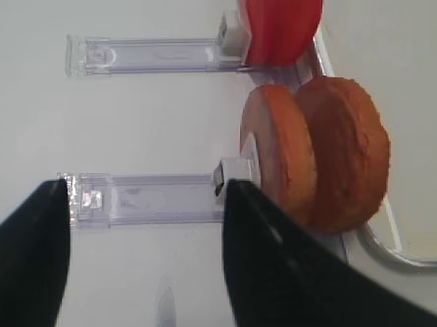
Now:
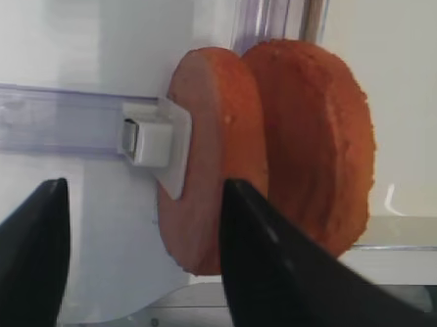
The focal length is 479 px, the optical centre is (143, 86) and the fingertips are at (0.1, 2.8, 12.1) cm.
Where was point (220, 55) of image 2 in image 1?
[270, 87]
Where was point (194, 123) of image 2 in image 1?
[257, 139]
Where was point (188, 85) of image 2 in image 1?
[250, 116]
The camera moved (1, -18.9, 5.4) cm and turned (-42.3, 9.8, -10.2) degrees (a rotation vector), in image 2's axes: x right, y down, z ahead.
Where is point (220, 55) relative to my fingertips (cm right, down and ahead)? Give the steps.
Match in image 1: (270, 87)
Lens distortion: small
With the camera's turn undone = (270, 87) rotated by (42.3, -9.8, 10.2) degrees = (244, -312)
Parallax in y = -312 - 55 = -367 px
Pixels from centre = -312 - 86 = -398 px
Depth = (focal length · move down - pixels from centre · move ahead) / parallax = (479 · (-18.9) - (-398) · 5.4) / (-367) = (-9053.1 - (-2149.2)) / (-367) = -6903.9 / (-367) = 18.8 cm
Right of the camera = (x - centre x) · depth / focal length = (220 - 143) · 18.8 / 479 = 3.0 cm
Down from the camera = (y - centre y) · depth / focal length = (55 - 86) · 18.8 / 479 = -1.2 cm
From the fingertips = (right, down, depth) - fingertips = (3.0, -1.2, 18.8) - (0.1, 2.8, 12.1) = (2.9, -4.0, 6.7) cm
If I closed now, would that point be between the fingertips? no
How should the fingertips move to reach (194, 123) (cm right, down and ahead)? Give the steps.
Match in image 1: (257, 139)
Lens distortion: small
With the camera's turn undone = (257, 139) rotated by (42.3, -9.8, 10.2) degrees = (208, -238)
Parallax in y = -238 - 123 = -361 px
Pixels from centre = -238 - 86 = -324 px
Depth = (focal length · move down - pixels from centre · move ahead) / parallax = (479 · (-18.9) - (-324) · 5.4) / (-361) = (-9053.1 - (-1749.6)) / (-361) = -7303.5 / (-361) = 20.2 cm
Right of the camera = (x - centre x) · depth / focal length = (194 - 143) · 20.2 / 479 = 2.2 cm
Down from the camera = (y - centre y) · depth / focal length = (123 - 86) · 20.2 / 479 = 1.6 cm
From the fingertips = (right, down, depth) - fingertips = (2.2, 1.6, 20.2) - (0.1, 2.8, 12.1) = (2.1, -1.2, 8.1) cm
If I closed now, would that point be between the fingertips? no
